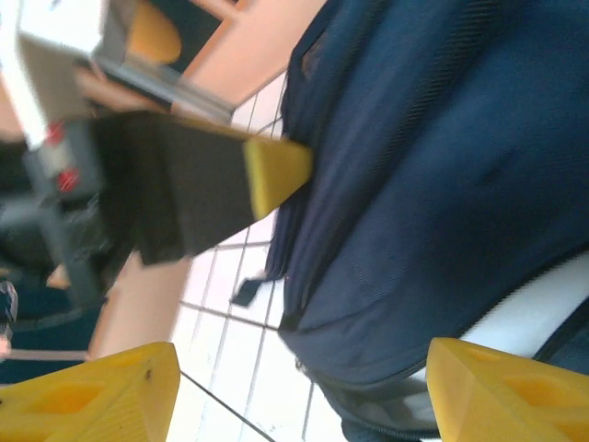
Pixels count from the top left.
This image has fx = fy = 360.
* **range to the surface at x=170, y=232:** 15.5 cm.
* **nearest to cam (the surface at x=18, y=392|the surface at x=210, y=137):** The surface at x=18, y=392.
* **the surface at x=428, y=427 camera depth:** 16.6 cm.
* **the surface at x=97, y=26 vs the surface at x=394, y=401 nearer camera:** The surface at x=97, y=26.
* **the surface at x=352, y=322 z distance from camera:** 15.1 cm.
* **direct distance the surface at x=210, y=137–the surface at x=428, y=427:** 16.1 cm.
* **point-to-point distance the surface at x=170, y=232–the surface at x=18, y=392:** 9.3 cm.
